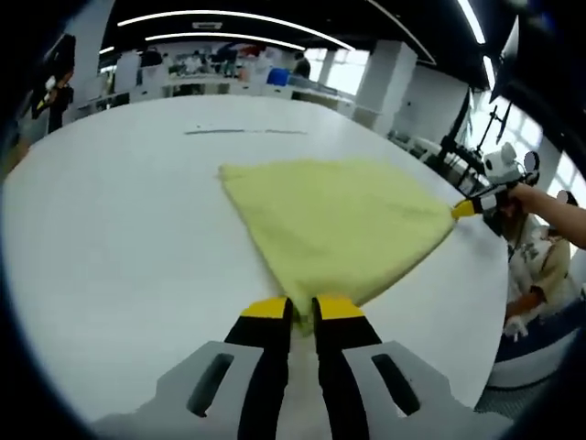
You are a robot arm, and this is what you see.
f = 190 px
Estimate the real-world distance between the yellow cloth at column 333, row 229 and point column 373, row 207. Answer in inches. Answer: About 3 in.
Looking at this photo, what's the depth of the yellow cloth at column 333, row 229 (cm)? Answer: About 19 cm.
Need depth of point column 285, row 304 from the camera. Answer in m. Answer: About 0.10 m.
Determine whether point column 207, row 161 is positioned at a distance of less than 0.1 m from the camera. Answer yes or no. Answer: No.
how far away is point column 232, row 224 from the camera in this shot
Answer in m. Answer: About 0.17 m.
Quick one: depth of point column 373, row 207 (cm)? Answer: About 24 cm.
